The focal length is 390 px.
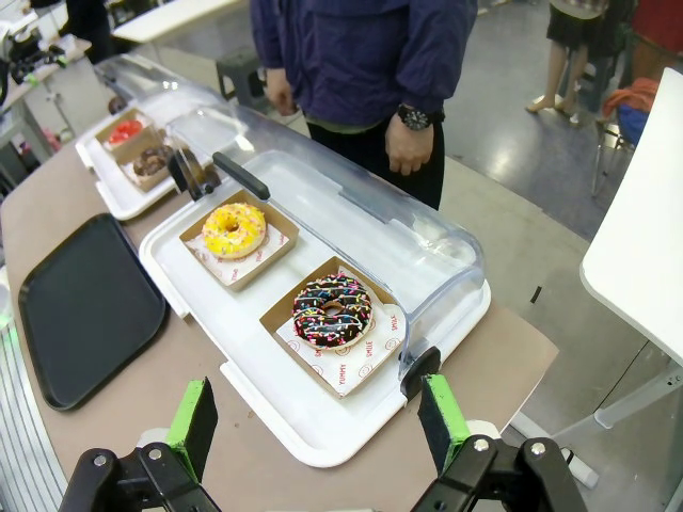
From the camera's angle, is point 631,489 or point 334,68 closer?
point 334,68

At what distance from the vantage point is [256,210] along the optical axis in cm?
56.0

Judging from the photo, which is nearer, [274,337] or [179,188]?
[274,337]

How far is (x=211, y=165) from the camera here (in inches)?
23.43

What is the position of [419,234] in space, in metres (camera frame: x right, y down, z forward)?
(0.069, -0.026, 0.339)

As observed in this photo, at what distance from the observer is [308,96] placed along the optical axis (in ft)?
2.367

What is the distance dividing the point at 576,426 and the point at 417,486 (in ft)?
2.382

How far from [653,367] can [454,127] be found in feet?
5.286

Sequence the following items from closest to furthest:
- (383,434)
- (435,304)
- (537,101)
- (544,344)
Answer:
(435,304) → (383,434) → (544,344) → (537,101)

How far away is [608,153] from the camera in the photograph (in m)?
1.829

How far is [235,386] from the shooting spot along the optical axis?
1.351 ft

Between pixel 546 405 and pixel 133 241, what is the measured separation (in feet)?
4.305

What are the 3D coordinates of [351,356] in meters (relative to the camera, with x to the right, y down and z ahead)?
(0.011, 0.108, 0.439)

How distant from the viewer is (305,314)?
43.9cm

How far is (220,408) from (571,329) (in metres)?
1.347

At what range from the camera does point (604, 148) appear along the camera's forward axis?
185.2cm

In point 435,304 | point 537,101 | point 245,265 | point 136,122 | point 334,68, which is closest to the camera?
point 435,304

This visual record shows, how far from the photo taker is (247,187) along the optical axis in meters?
0.341

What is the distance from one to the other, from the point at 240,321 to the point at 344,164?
0.781ft

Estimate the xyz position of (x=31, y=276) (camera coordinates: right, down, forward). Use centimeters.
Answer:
(-61.5, 2.6, 58.9)

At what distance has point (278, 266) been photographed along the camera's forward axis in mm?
530

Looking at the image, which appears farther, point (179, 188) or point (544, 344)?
point (179, 188)

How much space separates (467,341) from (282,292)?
0.245m
